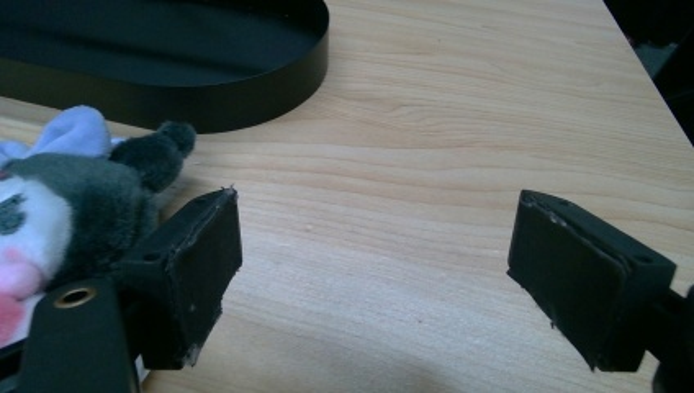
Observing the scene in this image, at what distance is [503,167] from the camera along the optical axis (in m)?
0.187

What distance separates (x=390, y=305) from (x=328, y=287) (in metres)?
0.025

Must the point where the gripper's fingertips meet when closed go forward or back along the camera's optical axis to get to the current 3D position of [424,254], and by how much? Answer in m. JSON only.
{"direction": "forward", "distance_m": 0.039}

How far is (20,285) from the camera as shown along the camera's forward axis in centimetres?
8.8

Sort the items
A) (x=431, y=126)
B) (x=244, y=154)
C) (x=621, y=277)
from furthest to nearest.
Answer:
(x=431, y=126) → (x=244, y=154) → (x=621, y=277)

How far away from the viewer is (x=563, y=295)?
76 millimetres

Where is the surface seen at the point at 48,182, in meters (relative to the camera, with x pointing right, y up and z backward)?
(-0.086, 0.004, -0.102)

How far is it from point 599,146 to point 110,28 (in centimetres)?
33.1

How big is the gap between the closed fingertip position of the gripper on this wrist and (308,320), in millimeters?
49

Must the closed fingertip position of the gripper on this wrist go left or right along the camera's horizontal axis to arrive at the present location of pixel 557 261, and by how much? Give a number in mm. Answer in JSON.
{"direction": "right", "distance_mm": 37}

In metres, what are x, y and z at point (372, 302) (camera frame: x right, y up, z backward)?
(0.010, -0.041, -0.136)

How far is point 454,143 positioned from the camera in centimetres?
19.8

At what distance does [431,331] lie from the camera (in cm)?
13.0

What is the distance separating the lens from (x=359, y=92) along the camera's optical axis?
0.224 meters

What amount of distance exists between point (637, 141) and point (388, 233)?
6.62 inches

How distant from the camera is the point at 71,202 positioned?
10.1 cm

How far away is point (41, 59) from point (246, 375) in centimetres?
24.1

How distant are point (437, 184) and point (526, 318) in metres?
0.071

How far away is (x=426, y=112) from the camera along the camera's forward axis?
0.705ft

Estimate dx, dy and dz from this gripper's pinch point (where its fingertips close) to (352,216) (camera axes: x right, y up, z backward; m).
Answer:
(-0.006, -0.003, -0.049)

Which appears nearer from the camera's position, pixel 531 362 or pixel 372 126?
pixel 531 362

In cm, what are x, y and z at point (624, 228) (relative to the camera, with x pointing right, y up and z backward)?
(13.0, -1.5, -16.5)

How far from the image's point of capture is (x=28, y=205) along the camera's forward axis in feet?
0.319

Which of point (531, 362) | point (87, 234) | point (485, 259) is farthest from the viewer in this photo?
point (485, 259)

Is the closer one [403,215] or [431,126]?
[403,215]

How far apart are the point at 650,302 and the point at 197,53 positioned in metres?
0.263

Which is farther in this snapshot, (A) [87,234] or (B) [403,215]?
(B) [403,215]
